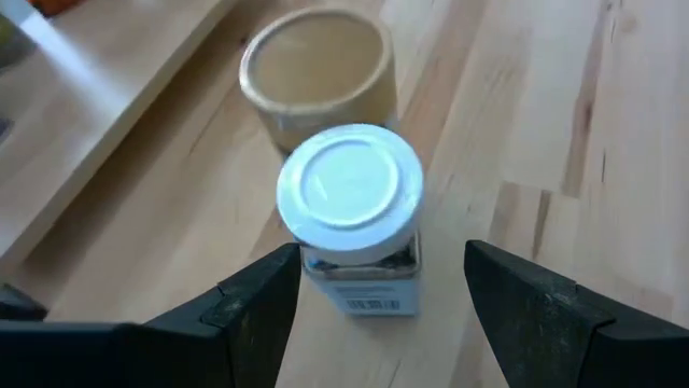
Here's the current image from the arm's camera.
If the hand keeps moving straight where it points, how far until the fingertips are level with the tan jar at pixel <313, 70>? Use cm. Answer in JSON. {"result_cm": 5}
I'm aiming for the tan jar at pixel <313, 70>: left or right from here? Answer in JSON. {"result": "left"}
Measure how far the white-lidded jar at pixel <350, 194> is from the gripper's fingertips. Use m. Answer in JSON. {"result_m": 0.02}
